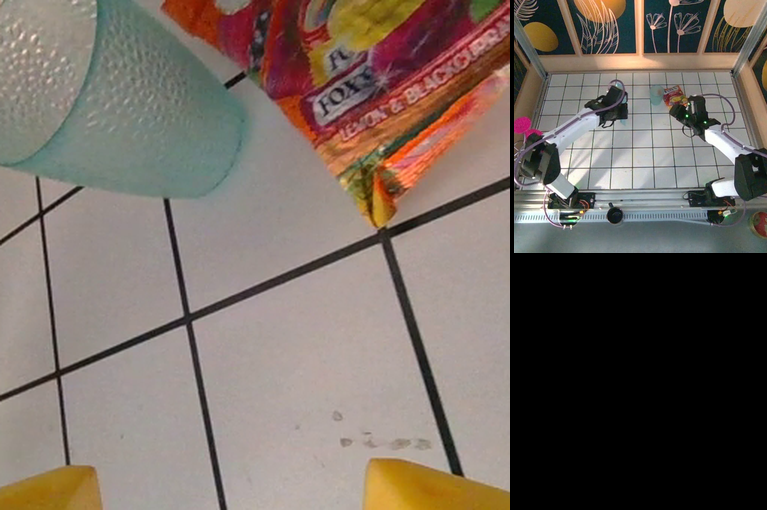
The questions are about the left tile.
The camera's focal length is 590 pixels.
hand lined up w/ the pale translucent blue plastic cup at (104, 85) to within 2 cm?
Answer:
No.
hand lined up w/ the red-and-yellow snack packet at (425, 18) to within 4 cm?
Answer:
No.
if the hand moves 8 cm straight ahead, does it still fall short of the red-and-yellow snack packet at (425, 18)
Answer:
Yes.
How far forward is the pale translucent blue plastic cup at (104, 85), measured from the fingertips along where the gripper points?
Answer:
Approx. 12.9 cm.
